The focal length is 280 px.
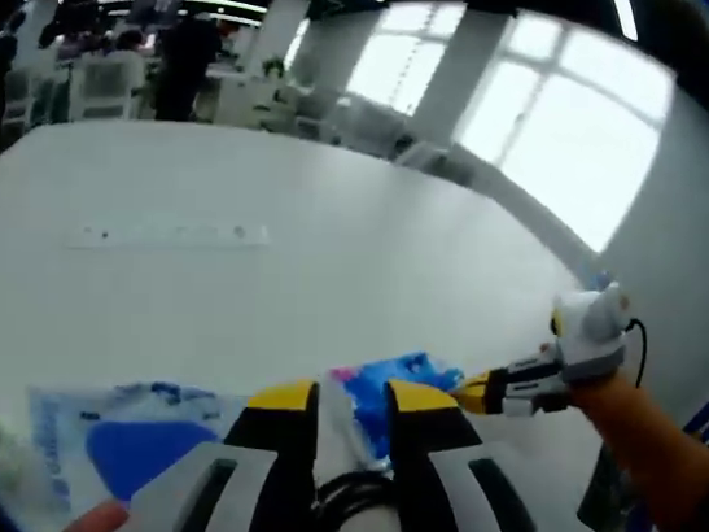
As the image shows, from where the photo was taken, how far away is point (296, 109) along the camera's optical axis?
100.42 inches

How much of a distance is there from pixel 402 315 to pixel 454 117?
2.664m

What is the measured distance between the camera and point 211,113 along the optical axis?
2.281 metres

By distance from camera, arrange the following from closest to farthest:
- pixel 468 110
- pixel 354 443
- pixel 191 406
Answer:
pixel 191 406 < pixel 354 443 < pixel 468 110

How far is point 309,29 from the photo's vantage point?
3.937 metres

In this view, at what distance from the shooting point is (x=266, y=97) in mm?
2443

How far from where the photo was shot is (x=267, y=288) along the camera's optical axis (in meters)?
0.307

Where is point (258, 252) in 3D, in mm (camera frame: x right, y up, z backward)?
(-126, 18, -348)

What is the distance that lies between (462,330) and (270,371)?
0.293 meters

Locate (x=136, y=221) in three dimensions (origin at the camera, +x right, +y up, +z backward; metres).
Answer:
(-0.298, 0.061, -0.287)

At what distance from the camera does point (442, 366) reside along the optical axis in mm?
310

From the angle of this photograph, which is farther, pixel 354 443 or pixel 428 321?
pixel 428 321

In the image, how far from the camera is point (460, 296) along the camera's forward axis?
0.470m

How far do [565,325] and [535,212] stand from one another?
6.864 ft

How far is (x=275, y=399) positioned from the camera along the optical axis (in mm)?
88

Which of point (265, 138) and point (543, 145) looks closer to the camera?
point (265, 138)

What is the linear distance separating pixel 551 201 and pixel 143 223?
234.9 cm

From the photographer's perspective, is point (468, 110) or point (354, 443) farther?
point (468, 110)

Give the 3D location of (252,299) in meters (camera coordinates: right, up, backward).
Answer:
(-0.112, -0.036, -0.285)

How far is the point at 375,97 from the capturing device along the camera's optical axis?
10.893ft

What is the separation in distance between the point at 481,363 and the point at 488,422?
9.6cm

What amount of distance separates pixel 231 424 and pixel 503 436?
0.307 metres

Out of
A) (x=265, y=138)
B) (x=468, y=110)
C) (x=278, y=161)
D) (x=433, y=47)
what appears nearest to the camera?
(x=278, y=161)
